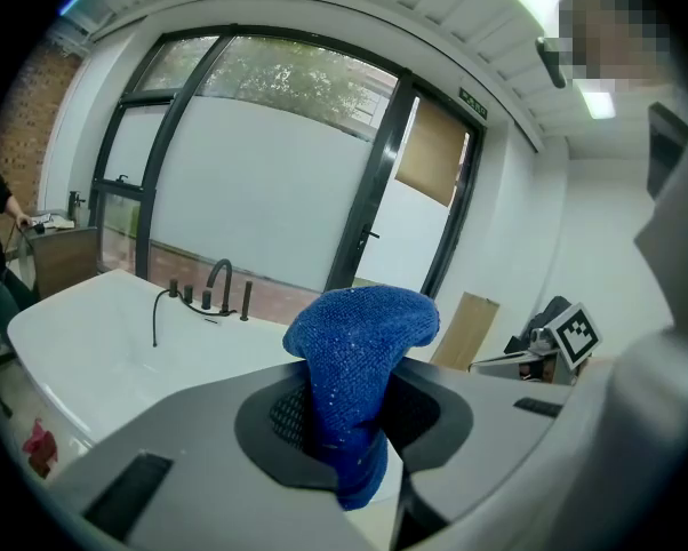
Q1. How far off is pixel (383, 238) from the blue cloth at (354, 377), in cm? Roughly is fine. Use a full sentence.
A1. Between the blue cloth at (354, 377) and pixel (383, 238), the distance is 128 cm.

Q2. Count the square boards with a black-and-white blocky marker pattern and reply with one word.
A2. One

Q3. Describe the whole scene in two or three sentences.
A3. A gripper holds a blue cloth in a bright room with white walls, seen through a wide-angle lens. Behind it is a white bathtub with a dark tap, in front of large dark-framed windows and a glass door. Part of a person is visible at the left edge, and a black-and-white square marker stands on the right.

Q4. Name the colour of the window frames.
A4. Black or dark grey

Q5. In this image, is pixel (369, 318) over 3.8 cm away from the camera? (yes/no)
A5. Yes

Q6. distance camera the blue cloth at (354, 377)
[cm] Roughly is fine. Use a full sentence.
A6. Measured from the camera, the blue cloth at (354, 377) is 7 cm away.

